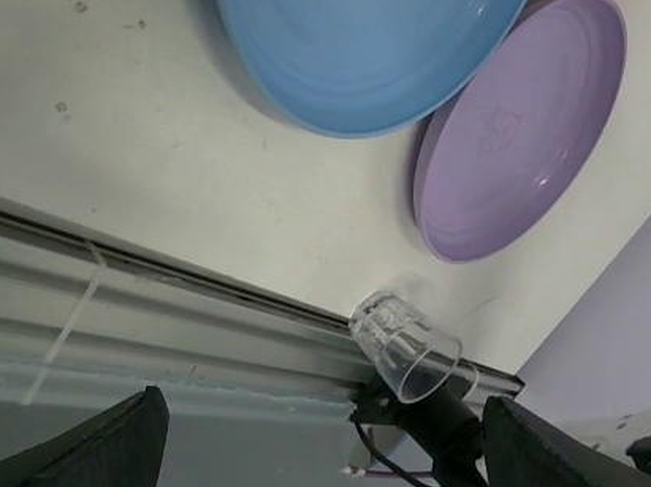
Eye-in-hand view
1. To drag the purple plate at column 502, row 149 toward the centre of the photo, which way should it be pulled, right or left?
Left
2. Moving the purple plate at column 502, row 149 away from the photo's centre by pushing: which side is the pusher on, left or right?
Left
